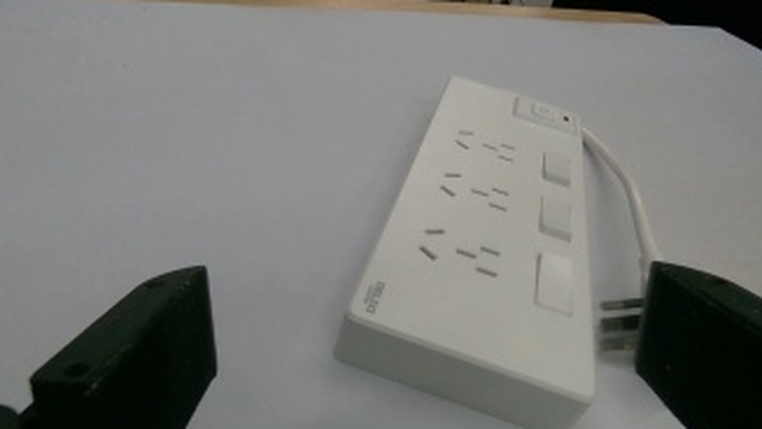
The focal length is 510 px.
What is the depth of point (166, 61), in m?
0.31
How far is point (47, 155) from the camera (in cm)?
22.8
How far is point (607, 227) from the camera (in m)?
0.27
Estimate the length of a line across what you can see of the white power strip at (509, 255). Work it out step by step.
Physical span ≈ 8.1 cm
Opposite edges: (392, 214), (587, 283)
Span in pixels = √((587 - 392)² + (283 - 214)²) = 207 px
